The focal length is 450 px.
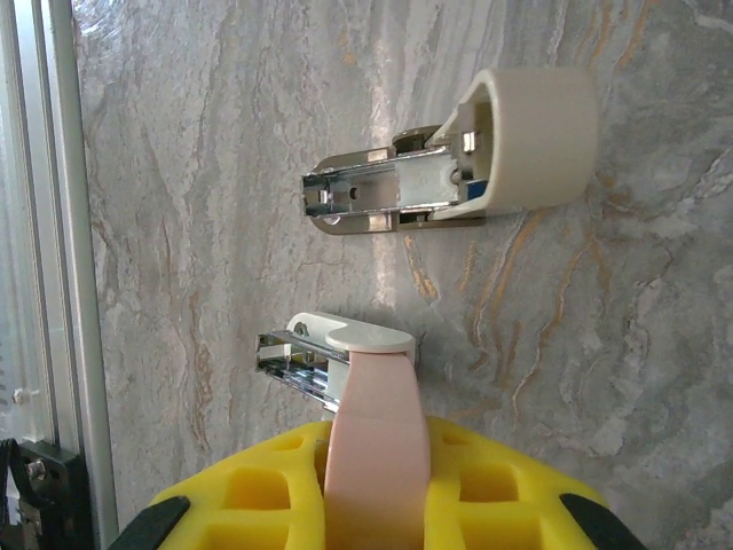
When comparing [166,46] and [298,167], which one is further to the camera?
[166,46]

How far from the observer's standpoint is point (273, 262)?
18.2cm

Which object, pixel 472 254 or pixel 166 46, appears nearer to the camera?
pixel 472 254

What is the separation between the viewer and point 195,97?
19.5 centimetres

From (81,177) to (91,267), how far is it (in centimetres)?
5.1

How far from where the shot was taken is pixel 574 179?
0.07m

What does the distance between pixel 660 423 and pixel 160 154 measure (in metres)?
0.22

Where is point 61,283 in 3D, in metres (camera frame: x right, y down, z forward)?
(-0.187, 0.005, 0.270)

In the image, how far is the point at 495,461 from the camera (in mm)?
72

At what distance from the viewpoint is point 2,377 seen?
1.042 feet

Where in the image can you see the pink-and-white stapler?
(344, 355)

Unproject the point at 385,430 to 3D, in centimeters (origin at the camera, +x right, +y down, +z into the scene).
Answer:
(0.3, 2.5, 7.3)

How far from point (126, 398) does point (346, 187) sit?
190mm

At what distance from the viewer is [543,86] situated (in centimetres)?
6.5

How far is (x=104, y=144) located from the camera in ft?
0.76

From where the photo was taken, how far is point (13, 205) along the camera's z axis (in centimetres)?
28.6

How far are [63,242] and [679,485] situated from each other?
0.31m

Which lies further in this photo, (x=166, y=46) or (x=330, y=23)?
(x=166, y=46)
